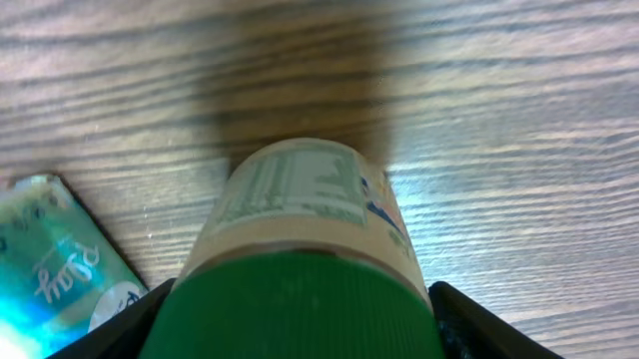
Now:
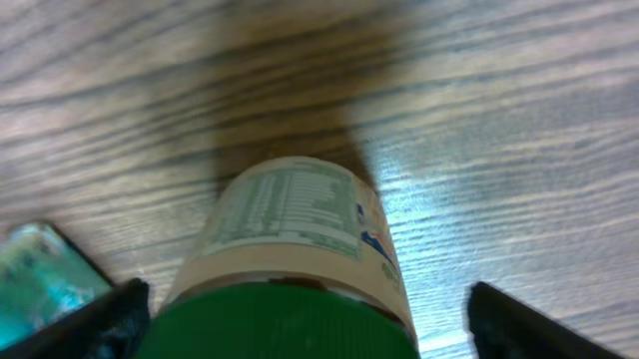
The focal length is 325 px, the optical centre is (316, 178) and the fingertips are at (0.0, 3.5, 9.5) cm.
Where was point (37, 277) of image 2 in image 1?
[44, 229]
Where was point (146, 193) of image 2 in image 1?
[167, 152]
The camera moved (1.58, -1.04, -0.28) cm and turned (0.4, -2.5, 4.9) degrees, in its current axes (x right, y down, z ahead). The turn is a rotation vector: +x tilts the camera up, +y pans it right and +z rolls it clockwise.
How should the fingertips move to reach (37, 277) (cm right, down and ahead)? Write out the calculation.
Same point in image 1: (44, 229)
Lens distortion: small
Without the rotation = (44, 229) rotated by (-0.4, 2.5, -4.9) degrees = (72, 251)
Shift in x = 72 − 37 = 35 px
Pixels from centre = 72 − 316 = -244 px
Depth = (focal length × move right − pixels from centre × move ahead) / shift = (325 × 1.58 − (-244) × (-0.28)) / 35 = (513.5 − 68.32) / 35 = 445.18 / 35 = 12.7 cm
Right of the camera ≈ -11.1 cm
Down from the camera ≈ 4.0 cm
Offset = (right, down, depth) − fingertips = (-11.1, 4.0, 12.7) − (0.0, 3.5, 9.5) = (-11.1, 0.5, 3.2) cm
Would the fingertips close on that exact spot? no
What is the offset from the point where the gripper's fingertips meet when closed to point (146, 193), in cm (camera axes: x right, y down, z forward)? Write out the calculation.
Same point in image 1: (167, 152)
Lens distortion: small
Without the rotation = (167, 152) rotated by (-0.4, 2.5, -4.9) degrees = (182, 167)
Shift in x = 182 − 146 = 36 px
Pixels from centre = 182 − 316 = -134 px
Depth = (focal length × move right − pixels from centre × move ahead) / shift = (325 × 1.58 − (-134) × (-0.28)) / 36 = (513.5 − 37.52) / 36 = 475.98 / 36 = 13.2 cm
Right of the camera = (x − centre x) × depth / focal length = (146 − 316) × 13.2 / 325 = -6.9 cm
Down from the camera = (y − centre y) × depth / focal length = (193 − 178) × 13.2 / 325 = 0.6 cm
Offset = (right, down, depth) − fingertips = (-6.9, 0.6, 13.2) − (0.0, 3.5, 9.5) = (-6.9, -2.9, 3.7) cm
Would the fingertips close on that exact spot? no
